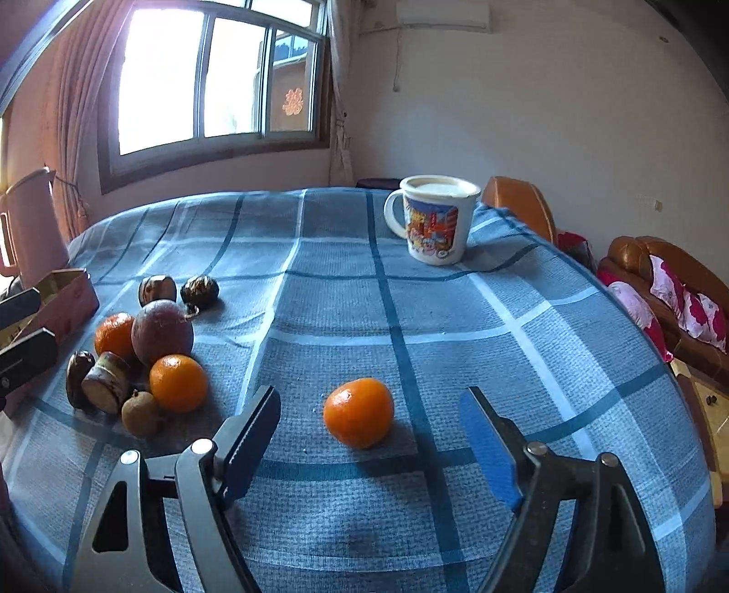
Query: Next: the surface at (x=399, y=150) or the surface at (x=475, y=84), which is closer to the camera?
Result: the surface at (x=475, y=84)
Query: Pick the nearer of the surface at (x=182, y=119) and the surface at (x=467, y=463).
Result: the surface at (x=467, y=463)
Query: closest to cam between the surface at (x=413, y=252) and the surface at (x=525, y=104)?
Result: the surface at (x=413, y=252)
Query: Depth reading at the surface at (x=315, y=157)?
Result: 1.98 m
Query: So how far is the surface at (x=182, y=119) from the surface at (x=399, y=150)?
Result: 1.77 m
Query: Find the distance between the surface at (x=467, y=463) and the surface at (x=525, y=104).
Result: 2.49 m
